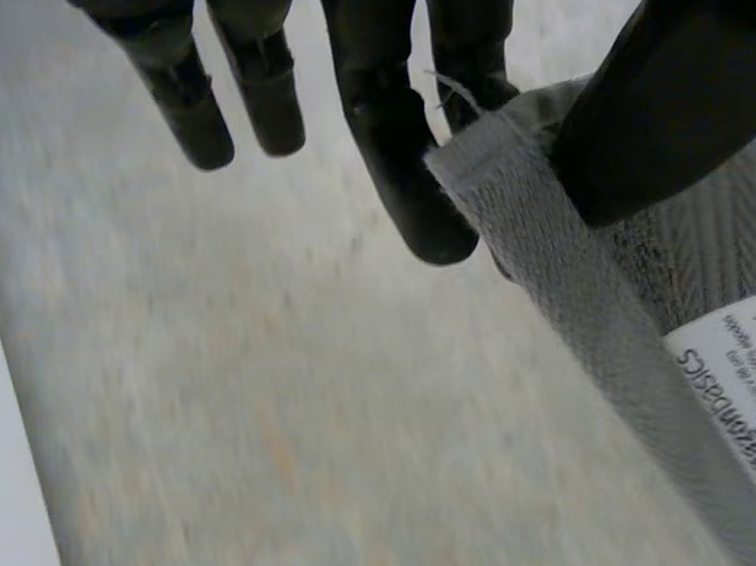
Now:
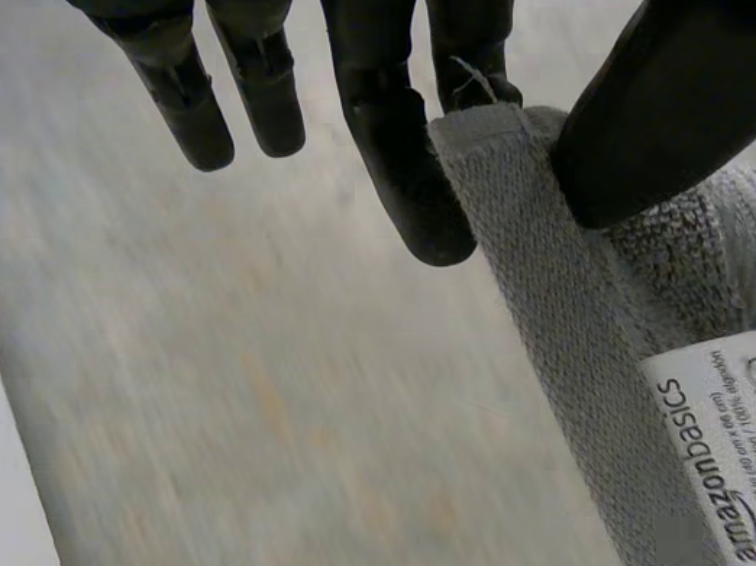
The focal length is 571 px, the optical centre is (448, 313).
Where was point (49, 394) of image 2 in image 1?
[68, 438]
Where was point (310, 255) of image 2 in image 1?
[321, 303]
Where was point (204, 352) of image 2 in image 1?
[217, 398]
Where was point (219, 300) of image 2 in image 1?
[232, 347]
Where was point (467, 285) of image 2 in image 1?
[473, 330]
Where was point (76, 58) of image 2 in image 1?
[103, 109]
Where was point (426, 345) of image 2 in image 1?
[432, 394]
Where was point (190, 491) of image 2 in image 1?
[199, 537]
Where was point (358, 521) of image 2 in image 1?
out of view
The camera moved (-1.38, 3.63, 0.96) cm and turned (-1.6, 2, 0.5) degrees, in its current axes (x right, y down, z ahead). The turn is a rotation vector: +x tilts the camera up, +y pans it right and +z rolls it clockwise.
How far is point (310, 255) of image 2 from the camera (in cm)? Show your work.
Same point in image 1: (321, 303)
Lens distortion: small
Corrected for the turn = (321, 303) rotated by (1.6, -2, -0.5) degrees = (300, 288)
Shift in y = 288 - 255 = 33 px
Pixels from centre = 288 - 313 = -25 px
Depth = (focal length * move down - pixels from centre * move ahead) / shift = (571 * 3.63 - (-25) * 0.96) / 33 = (2072.73 - (-24)) / 33 = 2096.73 / 33 = 63.5 cm
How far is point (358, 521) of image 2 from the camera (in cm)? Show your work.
Same point in image 1: out of view, so can't triangulate
Depth by eye ~ 52.9 cm
